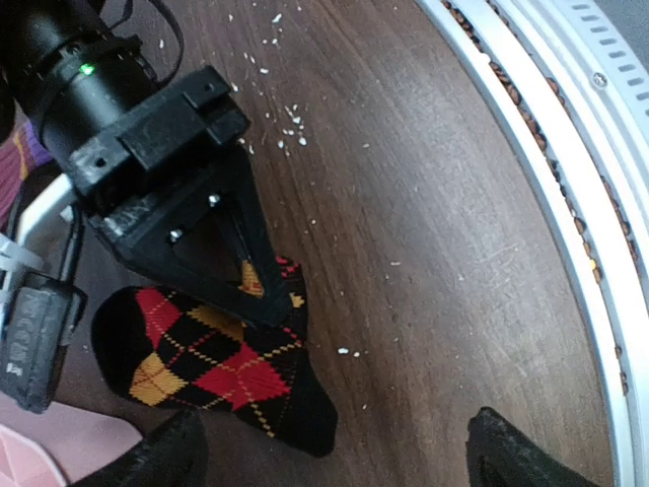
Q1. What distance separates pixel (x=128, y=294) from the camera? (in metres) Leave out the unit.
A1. 0.190

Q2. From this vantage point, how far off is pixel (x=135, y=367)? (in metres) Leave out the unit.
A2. 0.175

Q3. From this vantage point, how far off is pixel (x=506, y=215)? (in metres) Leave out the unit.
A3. 0.159

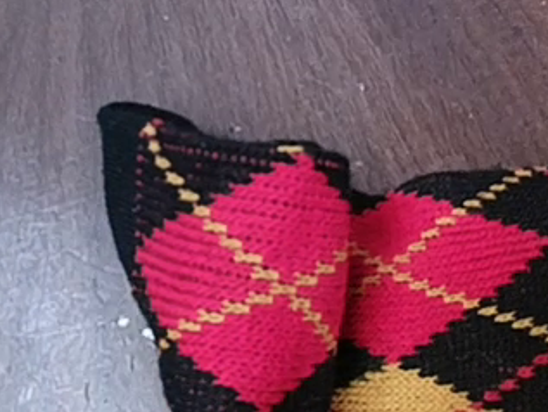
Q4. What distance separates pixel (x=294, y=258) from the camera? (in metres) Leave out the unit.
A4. 0.087

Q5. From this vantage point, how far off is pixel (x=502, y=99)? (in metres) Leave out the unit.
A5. 0.134

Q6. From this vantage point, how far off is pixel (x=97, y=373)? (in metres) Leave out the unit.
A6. 0.117

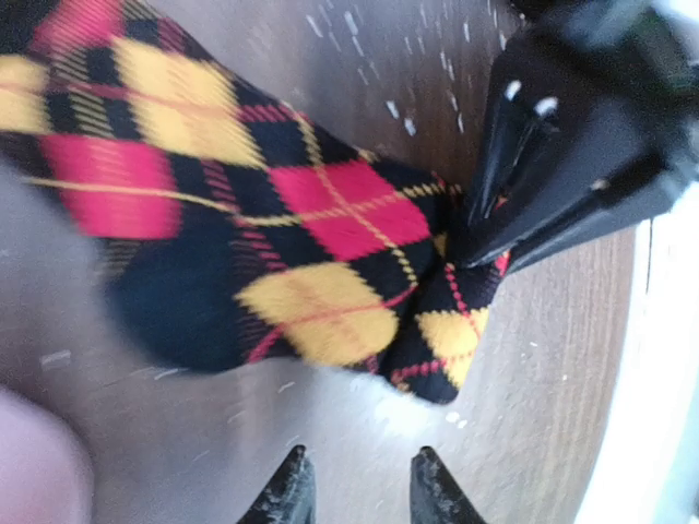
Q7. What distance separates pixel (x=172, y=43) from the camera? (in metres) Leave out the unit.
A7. 0.100

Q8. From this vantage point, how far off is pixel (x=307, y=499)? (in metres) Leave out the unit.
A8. 0.087

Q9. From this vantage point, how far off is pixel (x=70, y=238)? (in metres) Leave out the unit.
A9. 0.101

